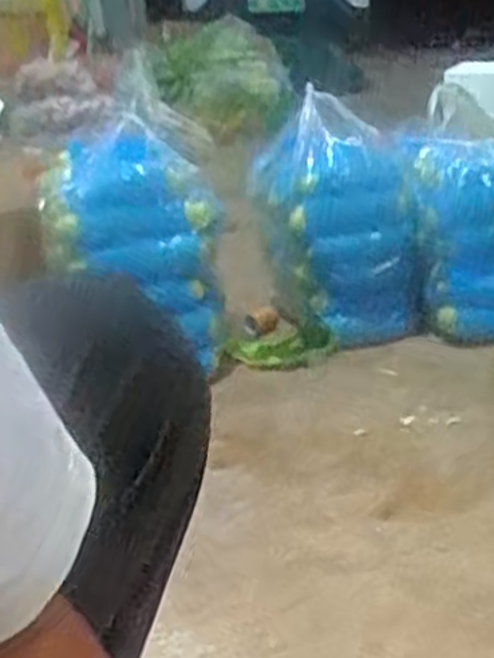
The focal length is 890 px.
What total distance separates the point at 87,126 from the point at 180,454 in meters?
2.409

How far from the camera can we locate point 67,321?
51.5cm

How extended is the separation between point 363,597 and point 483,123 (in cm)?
133.0

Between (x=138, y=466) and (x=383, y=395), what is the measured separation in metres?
0.982

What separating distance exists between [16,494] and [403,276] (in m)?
1.292

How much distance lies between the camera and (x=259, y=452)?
128.0cm

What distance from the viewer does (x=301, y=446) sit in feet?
4.267

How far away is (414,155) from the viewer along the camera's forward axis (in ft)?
5.163

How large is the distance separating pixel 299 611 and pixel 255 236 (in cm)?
84.5

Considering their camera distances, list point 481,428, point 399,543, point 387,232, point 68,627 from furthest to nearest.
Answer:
point 387,232 > point 481,428 > point 399,543 > point 68,627

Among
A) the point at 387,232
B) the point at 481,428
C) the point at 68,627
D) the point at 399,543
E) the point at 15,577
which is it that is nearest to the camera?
the point at 15,577

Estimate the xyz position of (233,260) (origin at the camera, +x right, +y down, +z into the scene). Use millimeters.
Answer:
(-19, -122, 1704)

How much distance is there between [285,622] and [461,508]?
32.0cm

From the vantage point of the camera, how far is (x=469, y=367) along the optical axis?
1.529m

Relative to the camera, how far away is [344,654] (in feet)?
2.859

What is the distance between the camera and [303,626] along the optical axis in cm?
91.6

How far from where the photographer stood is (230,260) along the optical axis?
1.710 metres

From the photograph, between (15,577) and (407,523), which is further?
(407,523)

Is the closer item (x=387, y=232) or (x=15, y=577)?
(x=15, y=577)

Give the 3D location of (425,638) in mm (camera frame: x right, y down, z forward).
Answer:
(186, 327, 889)

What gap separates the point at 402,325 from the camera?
1.618 metres

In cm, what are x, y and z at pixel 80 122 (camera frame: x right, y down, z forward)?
(-46.6, -58.4, 282.8)

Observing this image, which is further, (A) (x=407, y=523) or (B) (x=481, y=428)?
(B) (x=481, y=428)
